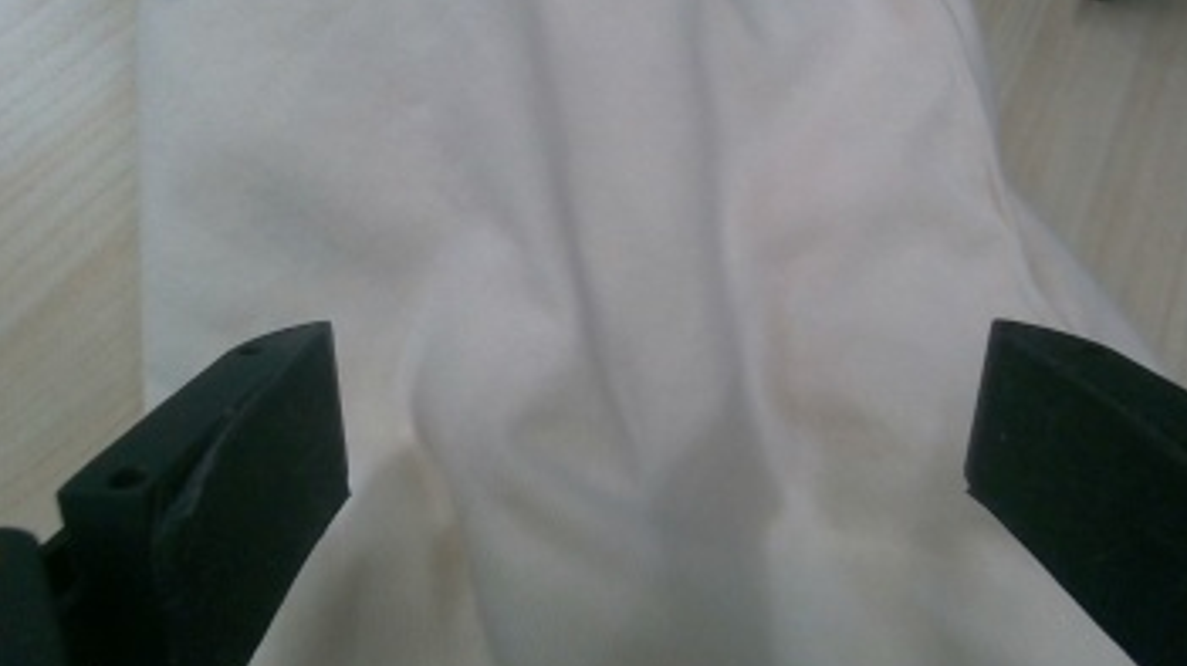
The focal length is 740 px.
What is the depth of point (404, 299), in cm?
15.3
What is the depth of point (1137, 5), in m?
0.216
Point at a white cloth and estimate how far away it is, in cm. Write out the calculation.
Pixel: (573, 143)
Endpoints: (147, 307), (1110, 307)
Apparent span = 1110 − 147 = 963 px
True span ≈ 21.2 cm
Depth = focal length × true span / apparent span = 740 × 21.2 / 963 = 16.3 cm
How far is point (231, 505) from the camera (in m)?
0.070
